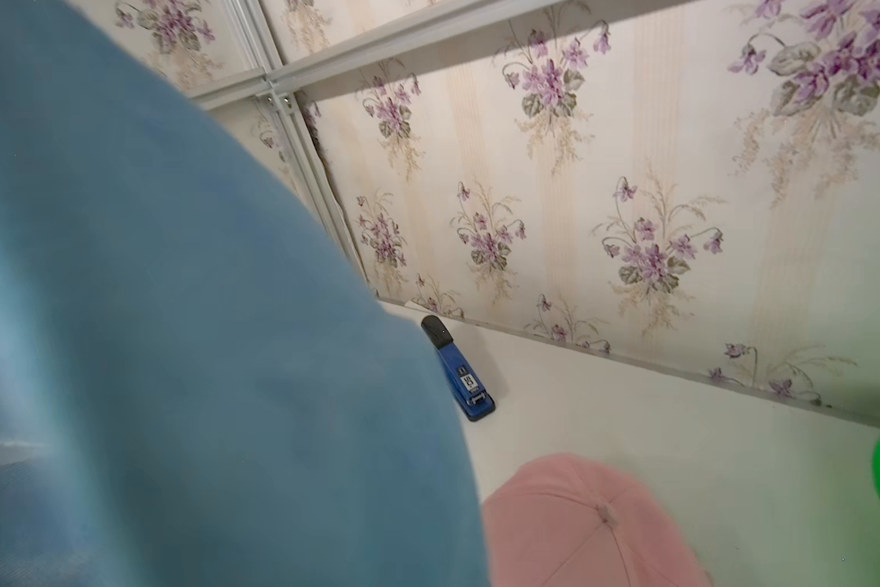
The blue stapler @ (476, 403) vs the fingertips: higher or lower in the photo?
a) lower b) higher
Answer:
b
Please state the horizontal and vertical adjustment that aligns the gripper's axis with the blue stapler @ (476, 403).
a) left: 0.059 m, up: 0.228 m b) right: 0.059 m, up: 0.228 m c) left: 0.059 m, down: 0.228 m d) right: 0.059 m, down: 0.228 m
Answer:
d
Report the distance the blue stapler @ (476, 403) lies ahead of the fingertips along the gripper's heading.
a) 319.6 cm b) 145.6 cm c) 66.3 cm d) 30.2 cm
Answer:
d
